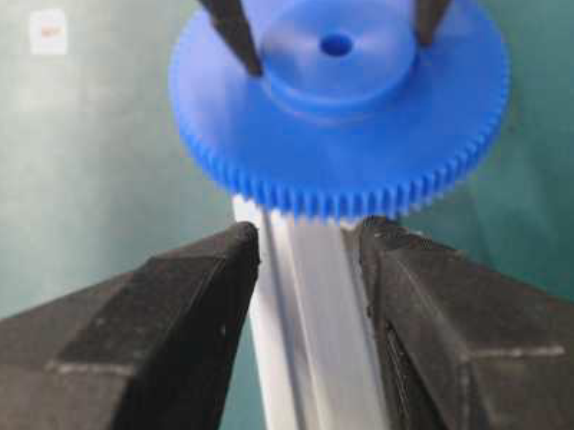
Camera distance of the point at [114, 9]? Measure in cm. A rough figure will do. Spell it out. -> forty-eight centimetres
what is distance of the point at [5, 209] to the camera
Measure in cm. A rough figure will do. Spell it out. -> forty-one centimetres
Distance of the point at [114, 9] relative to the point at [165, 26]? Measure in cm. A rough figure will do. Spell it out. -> three centimetres
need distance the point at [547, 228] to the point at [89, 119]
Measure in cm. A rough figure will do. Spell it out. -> twenty-one centimetres
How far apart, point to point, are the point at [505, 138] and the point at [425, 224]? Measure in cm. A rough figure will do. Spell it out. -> six centimetres
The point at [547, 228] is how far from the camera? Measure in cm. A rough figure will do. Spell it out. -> thirty-nine centimetres
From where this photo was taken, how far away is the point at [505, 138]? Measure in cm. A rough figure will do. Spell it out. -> forty-two centimetres
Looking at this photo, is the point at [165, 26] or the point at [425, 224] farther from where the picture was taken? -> the point at [165, 26]
